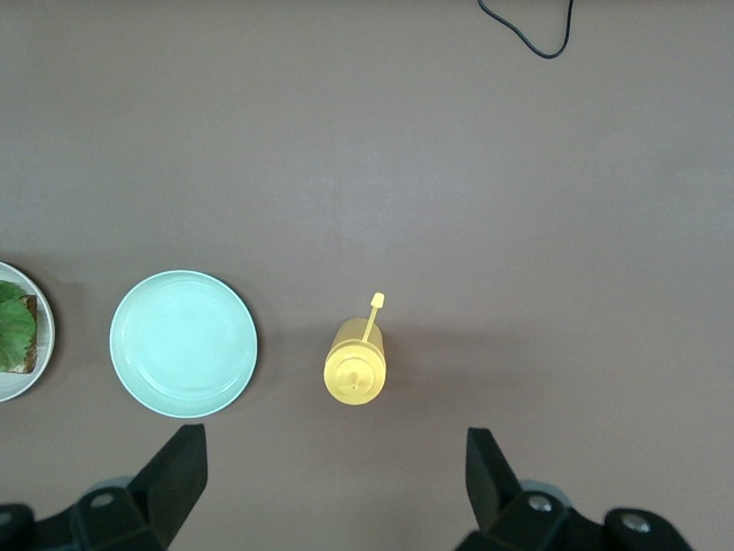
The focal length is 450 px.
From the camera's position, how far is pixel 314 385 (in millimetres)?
611

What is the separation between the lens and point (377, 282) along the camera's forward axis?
1.964 ft

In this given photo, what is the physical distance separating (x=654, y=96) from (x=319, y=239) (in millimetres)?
478

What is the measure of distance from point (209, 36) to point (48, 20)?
21.6cm

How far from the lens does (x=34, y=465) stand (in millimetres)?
628

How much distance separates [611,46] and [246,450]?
732 millimetres

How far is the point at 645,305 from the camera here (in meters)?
0.59

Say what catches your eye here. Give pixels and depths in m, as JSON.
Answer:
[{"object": "yellow bottle", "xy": [357, 367], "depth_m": 0.432}, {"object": "mint green plate", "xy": [185, 342], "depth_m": 0.604}]

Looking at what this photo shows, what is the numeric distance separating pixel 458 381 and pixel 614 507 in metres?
0.28

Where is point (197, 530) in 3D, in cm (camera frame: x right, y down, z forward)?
(-24.6, 36.3, 62.9)

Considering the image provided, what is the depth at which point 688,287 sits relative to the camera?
590 millimetres

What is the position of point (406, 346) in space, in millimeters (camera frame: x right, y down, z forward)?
(50, 93, 603)

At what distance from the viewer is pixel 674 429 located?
604 millimetres

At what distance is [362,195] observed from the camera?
0.59 meters

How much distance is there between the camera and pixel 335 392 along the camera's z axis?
1.445 ft

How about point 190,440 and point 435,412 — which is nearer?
point 190,440

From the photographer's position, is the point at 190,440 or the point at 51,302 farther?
the point at 51,302
